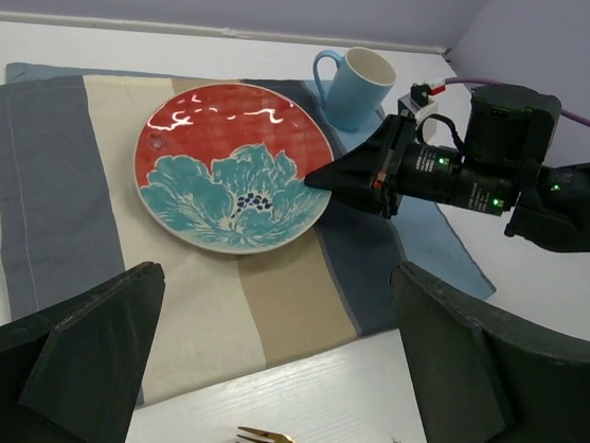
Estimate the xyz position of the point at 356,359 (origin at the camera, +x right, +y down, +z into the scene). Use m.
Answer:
(0.065, 0.146, 0.437)

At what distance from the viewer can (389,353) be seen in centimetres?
45.4

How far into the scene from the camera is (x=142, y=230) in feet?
1.382

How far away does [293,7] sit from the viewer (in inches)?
28.04

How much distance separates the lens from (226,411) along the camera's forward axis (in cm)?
36.5

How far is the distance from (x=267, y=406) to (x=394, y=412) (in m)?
0.135

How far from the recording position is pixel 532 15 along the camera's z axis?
0.798 metres

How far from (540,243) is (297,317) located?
243 mm

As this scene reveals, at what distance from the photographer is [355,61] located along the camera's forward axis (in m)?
0.597

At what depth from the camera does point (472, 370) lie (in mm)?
84

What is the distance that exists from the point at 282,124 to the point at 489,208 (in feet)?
0.849

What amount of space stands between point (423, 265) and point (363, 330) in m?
0.139

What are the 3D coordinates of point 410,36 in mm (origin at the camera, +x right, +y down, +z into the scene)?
(247, -395, 878)

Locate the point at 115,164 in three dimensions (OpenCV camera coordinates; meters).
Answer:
(-0.198, -0.063, 0.456)

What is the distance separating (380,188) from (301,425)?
0.777 feet

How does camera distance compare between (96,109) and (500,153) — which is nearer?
(500,153)

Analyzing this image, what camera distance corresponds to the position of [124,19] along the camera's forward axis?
0.612 meters

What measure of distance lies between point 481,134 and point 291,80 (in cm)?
36.8

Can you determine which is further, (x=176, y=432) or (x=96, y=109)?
(x=96, y=109)

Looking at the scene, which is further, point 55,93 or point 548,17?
point 548,17

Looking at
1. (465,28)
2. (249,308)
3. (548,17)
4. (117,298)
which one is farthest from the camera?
(465,28)

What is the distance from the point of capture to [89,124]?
0.473 m

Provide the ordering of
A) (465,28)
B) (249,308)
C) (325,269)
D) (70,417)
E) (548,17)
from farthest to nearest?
(465,28) > (548,17) > (325,269) > (249,308) > (70,417)
